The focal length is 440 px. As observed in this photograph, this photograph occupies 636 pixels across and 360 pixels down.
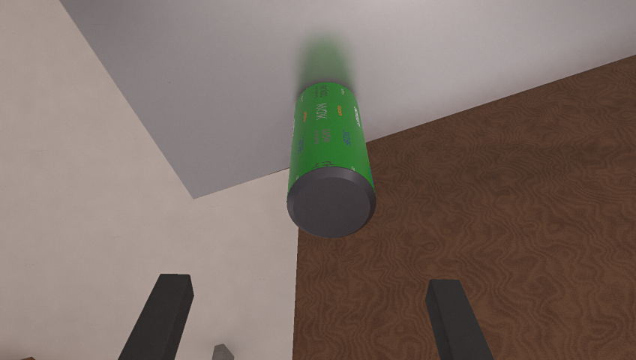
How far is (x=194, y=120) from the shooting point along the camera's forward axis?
0.370 meters

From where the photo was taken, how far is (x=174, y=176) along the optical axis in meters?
1.302

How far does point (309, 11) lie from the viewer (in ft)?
1.052

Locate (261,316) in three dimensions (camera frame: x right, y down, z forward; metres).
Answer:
(-0.217, 0.524, 1.669)

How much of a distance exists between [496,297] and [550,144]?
31.6cm

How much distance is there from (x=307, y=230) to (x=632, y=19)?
0.291 meters

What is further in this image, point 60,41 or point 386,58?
point 60,41

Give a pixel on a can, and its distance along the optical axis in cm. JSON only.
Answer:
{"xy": [329, 164], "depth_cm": 24.5}

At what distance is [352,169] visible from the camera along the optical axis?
9.67 inches

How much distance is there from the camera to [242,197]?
1.347 metres

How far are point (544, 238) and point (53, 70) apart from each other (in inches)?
46.09

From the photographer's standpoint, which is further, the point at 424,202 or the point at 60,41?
the point at 60,41

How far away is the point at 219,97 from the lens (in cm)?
35.8

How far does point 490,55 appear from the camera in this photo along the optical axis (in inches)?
13.38

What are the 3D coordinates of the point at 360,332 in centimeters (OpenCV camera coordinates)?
(5.4, 19.6, 55.9)

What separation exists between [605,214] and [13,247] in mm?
1664

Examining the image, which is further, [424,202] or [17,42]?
[17,42]

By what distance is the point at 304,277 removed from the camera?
2.208 feet
